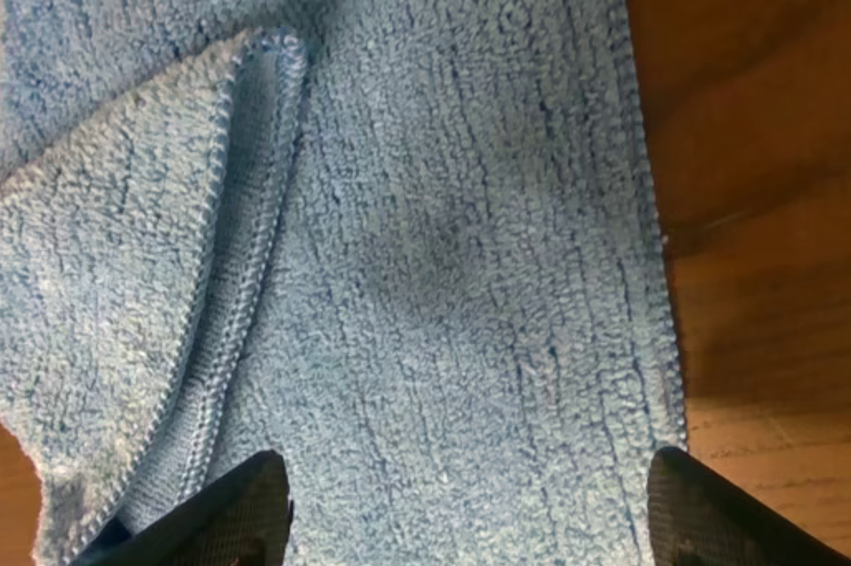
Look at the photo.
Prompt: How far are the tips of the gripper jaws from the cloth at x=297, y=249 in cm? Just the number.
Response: 6.9

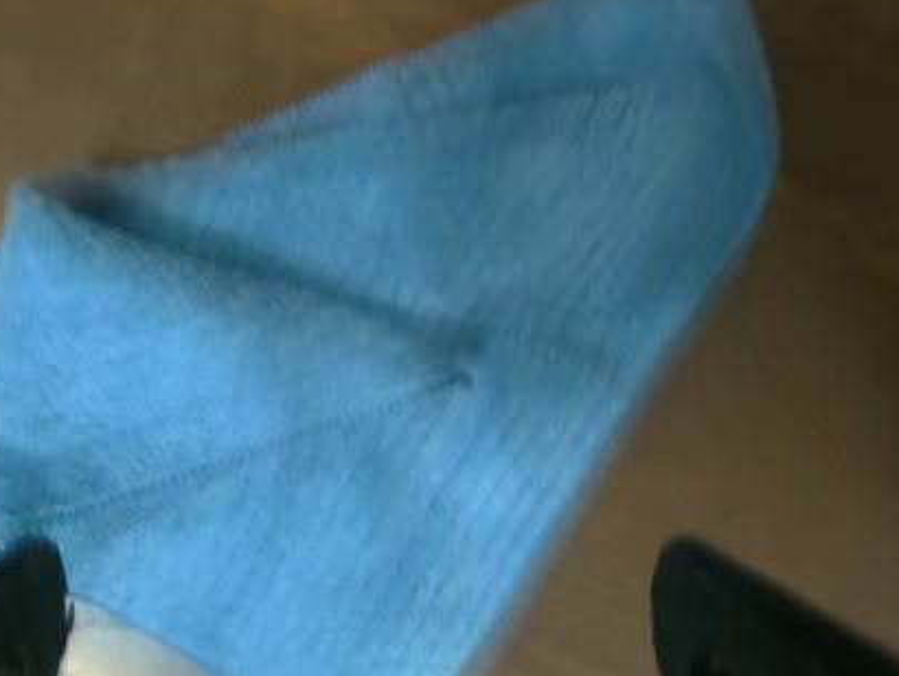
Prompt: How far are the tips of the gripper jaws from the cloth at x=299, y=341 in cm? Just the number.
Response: 13.9

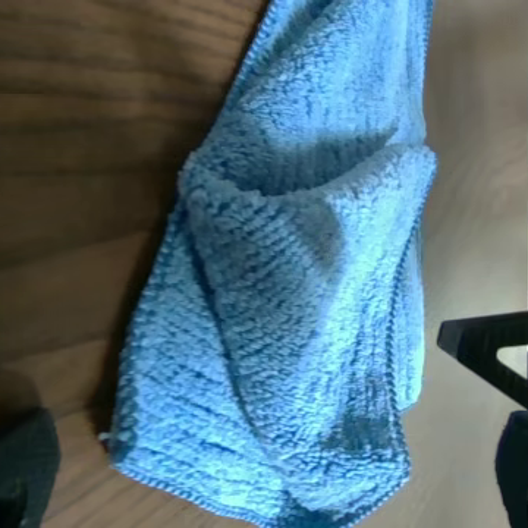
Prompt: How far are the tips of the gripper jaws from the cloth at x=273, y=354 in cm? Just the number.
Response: 2.9

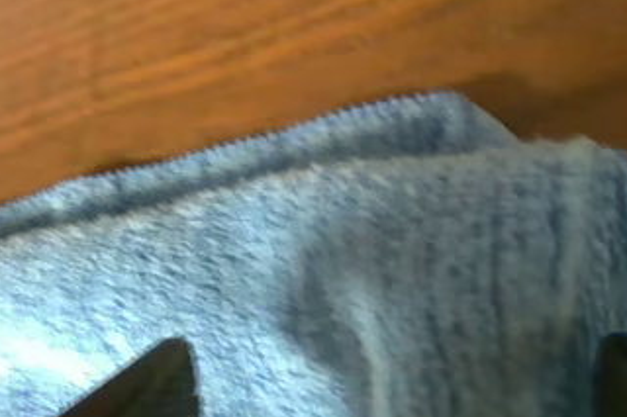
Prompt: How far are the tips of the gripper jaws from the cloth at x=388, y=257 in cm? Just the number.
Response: 2.0

